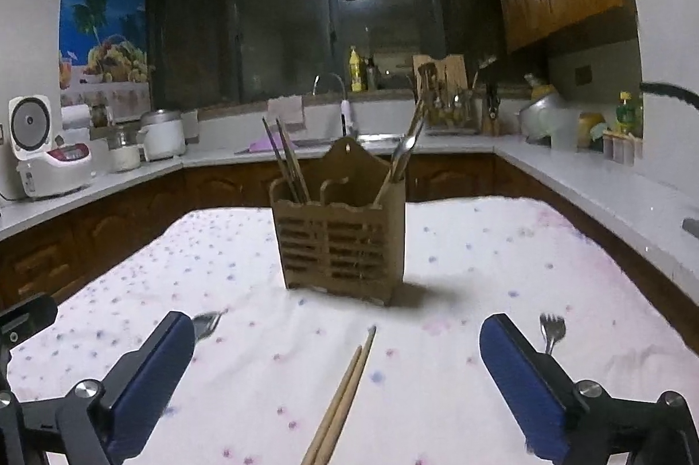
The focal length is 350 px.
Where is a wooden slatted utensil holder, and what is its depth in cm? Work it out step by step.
Location: (342, 243)
Opposite edges: (335, 294), (338, 140)
Apparent size = √((338 - 335)² + (294 - 140)²) = 154 px
Physical size ≈ 18.7 cm
Depth = focal length × physical size / apparent size = 350 × 18.7 / 154 = 42.5 cm
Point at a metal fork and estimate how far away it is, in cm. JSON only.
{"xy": [551, 323], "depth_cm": 30.1}
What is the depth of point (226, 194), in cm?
159.3
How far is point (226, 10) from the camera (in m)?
2.023
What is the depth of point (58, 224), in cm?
90.2
